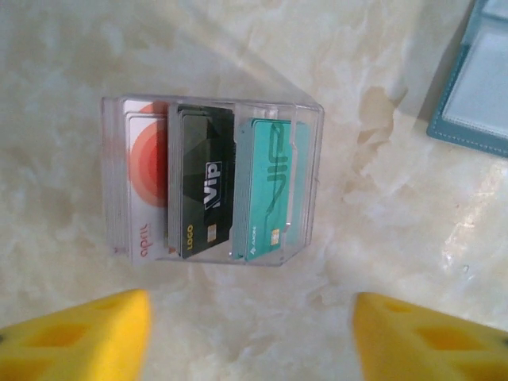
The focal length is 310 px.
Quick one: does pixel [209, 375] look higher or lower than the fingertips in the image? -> lower
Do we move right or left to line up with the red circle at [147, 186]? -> left
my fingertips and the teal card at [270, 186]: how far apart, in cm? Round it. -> approx. 11 cm
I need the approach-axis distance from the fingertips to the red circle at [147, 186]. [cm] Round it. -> approx. 9 cm
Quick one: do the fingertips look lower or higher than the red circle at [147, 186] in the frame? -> lower
